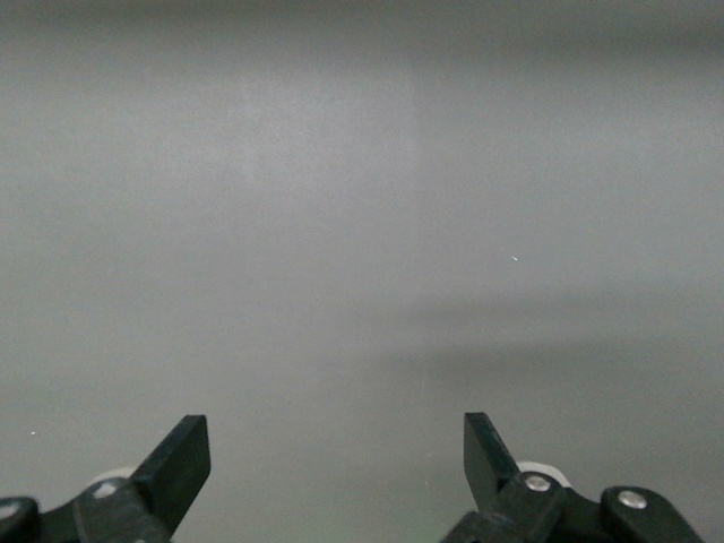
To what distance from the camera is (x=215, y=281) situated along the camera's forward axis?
58.7 centimetres

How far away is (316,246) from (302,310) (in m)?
0.089

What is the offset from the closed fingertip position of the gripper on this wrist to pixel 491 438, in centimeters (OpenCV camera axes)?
(4.8, -1.4, -3.5)

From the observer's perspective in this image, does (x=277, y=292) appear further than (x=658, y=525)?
Yes

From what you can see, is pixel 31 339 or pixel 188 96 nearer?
pixel 188 96

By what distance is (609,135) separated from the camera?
1.793ft

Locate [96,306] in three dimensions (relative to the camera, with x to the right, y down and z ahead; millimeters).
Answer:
(-368, 40, 595)

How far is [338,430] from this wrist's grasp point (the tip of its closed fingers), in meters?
0.482

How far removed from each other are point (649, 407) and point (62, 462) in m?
0.844

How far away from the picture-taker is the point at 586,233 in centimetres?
56.8

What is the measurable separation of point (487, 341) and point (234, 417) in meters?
0.369

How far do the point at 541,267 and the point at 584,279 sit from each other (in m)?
0.060

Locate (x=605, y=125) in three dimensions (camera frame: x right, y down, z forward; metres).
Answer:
(0.301, -0.190, 0.544)

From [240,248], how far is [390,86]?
11.09 inches

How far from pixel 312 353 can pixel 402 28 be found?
16.90 inches

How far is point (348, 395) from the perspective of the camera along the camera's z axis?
611 millimetres

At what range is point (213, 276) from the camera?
0.586m

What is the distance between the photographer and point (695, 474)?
2.036ft

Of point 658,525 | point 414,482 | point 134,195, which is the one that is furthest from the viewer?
point 414,482

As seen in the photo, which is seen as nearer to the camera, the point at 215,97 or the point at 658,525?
the point at 658,525

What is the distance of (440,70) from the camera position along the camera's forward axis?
53.7 cm

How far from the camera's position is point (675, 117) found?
0.542 metres

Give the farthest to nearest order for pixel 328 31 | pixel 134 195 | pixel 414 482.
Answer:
1. pixel 414 482
2. pixel 134 195
3. pixel 328 31

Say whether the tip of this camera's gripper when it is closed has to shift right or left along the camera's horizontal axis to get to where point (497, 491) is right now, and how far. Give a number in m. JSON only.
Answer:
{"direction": "right", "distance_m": 0.045}

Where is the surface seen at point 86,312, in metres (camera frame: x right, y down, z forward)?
(-0.383, 0.050, 0.597)

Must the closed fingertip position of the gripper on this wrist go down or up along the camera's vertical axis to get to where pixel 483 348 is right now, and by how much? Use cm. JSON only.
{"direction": "down", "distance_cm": 3.7}

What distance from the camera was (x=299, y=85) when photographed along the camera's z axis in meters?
0.543
